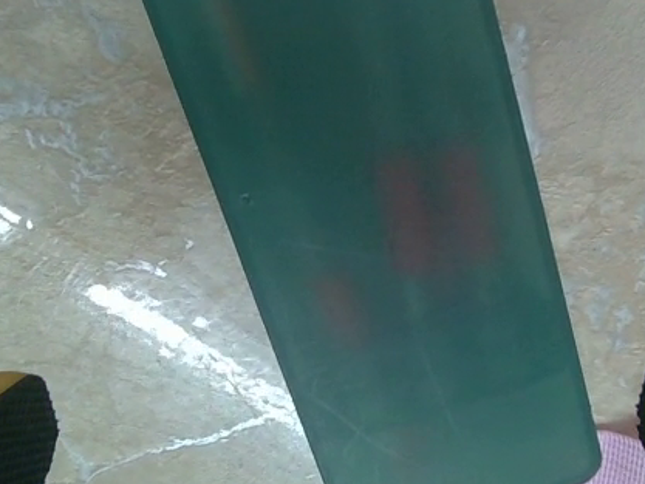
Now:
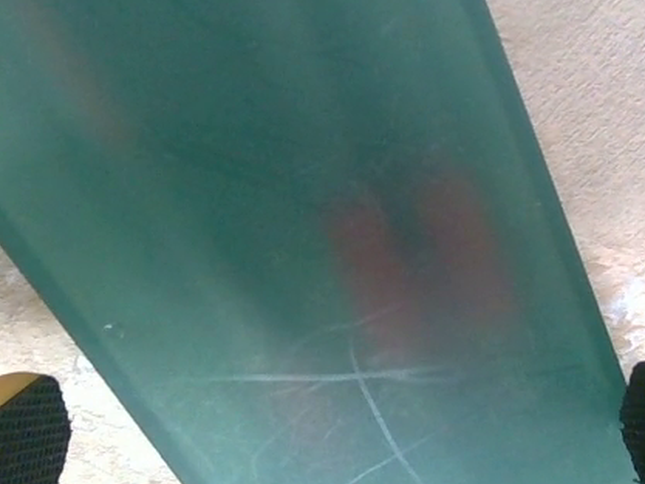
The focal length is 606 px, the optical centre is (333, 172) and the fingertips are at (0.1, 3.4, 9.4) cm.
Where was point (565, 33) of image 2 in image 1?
[591, 15]
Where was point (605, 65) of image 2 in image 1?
[618, 36]
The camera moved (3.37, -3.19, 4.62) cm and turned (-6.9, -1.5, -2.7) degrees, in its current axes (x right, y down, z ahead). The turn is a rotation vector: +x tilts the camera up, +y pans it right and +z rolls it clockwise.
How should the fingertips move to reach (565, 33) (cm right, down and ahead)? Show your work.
Match in image 1: (591, 15)
Lens distortion: small
Corrected for the turn = (591, 15) rotated by (6.9, 1.5, 2.7) degrees = (630, -55)
Disparity in y = -55 - 33 = -88 px
Pixels from centre = -55 - 172 = -227 px
Depth = (focal length * move down - pixels from centre * move ahead) / disparity = (606 * (-3.19) - (-227) * 4.62) / (-88) = (-1933.14 - (-1048.74)) / (-88) = -884.4 / (-88) = 10.0 cm
Right of the camera = (x - centre x) * depth / focal length = (565 - 333) * 10.0 / 606 = 3.8 cm
Down from the camera = (y - centre y) * depth / focal length = (33 - 172) * 10.0 / 606 = -2.3 cm
From the fingertips = (right, down, depth) - fingertips = (3.8, -2.3, 10.0) - (0.1, 3.4, 9.4) = (3.7, -5.7, 0.6) cm
Between the fingers? no
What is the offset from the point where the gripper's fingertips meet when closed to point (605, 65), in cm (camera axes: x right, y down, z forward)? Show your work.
Match in image 1: (618, 36)
Lens distortion: small
Corrected for the turn = (618, 36) rotated by (6.9, 1.5, 2.7) degrees = (656, -31)
Disparity in y = -31 - 65 = -96 px
Pixels from centre = -31 - 172 = -203 px
Depth = (focal length * move down - pixels from centre * move ahead) / disparity = (606 * (-3.19) - (-203) * 4.62) / (-96) = (-1933.14 - (-937.86)) / (-96) = -995.28 / (-96) = 10.4 cm
Right of the camera = (x - centre x) * depth / focal length = (605 - 333) * 10.4 / 606 = 4.7 cm
Down from the camera = (y - centre y) * depth / focal length = (65 - 172) * 10.4 / 606 = -1.8 cm
From the fingertips = (right, down, depth) - fingertips = (4.7, -1.8, 10.4) - (0.1, 3.4, 9.4) = (4.6, -5.2, 1.0) cm
Between the fingers? no
